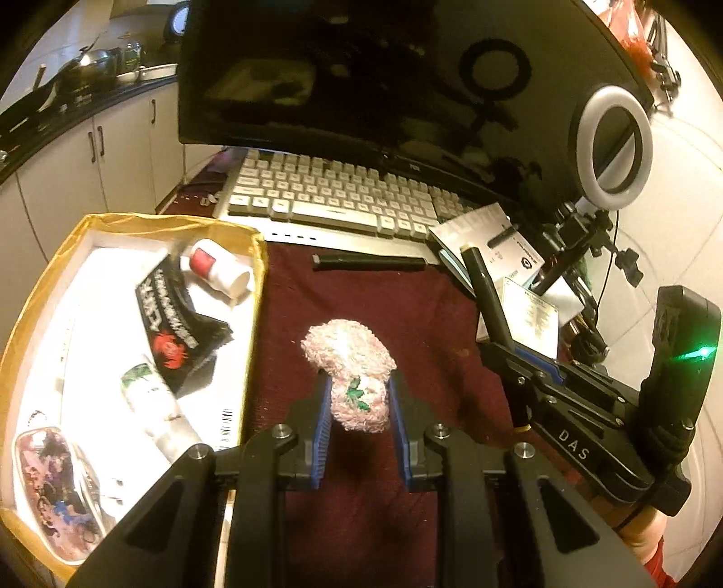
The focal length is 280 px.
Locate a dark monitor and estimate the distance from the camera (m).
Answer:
(384, 77), 0.260 m

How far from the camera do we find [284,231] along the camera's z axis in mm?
299

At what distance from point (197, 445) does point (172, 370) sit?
12.1 centimetres

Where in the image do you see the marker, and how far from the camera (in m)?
[481,281], 0.186 m

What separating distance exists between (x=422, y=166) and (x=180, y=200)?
350 millimetres

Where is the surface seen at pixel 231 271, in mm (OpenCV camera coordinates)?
(-105, -27, 208)

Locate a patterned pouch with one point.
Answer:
[54, 489]

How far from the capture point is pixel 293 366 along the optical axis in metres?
0.21

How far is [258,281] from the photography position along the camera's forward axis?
0.646 ft

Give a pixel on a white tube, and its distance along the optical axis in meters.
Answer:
(156, 407), 0.123 meters

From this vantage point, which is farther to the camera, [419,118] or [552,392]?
[419,118]

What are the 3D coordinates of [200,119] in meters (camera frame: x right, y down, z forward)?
(-0.218, -0.252, 0.269)

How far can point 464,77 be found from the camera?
253 millimetres

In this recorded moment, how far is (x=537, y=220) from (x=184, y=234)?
21.56 inches

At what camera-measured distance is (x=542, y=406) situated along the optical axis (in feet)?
0.37

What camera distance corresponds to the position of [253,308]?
0.18 meters

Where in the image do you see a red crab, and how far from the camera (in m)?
(176,326), 0.153 m

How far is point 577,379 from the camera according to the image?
0.479ft

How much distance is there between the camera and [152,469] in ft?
0.40

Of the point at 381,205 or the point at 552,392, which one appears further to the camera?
the point at 381,205

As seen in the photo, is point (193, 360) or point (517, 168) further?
point (517, 168)

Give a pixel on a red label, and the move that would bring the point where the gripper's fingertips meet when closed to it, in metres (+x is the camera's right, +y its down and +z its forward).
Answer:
(202, 262), offset (-0.133, -0.070, 0.074)

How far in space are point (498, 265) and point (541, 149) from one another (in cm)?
22.9
